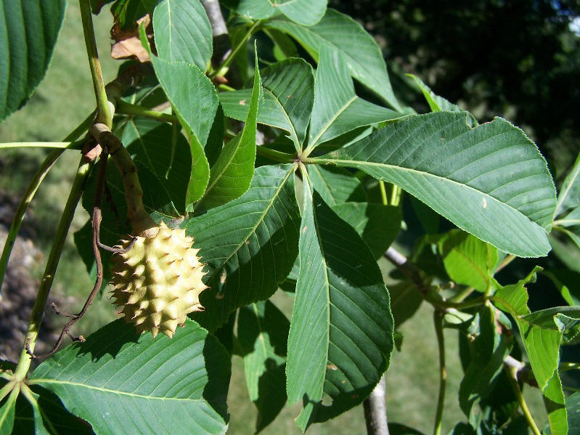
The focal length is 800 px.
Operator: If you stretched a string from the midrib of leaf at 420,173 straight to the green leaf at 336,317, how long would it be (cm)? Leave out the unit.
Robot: 8.5
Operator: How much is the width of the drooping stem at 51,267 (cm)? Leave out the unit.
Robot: 0.5
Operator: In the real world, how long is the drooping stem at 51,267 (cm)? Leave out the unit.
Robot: 10.6
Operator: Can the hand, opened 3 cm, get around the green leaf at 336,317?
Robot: no
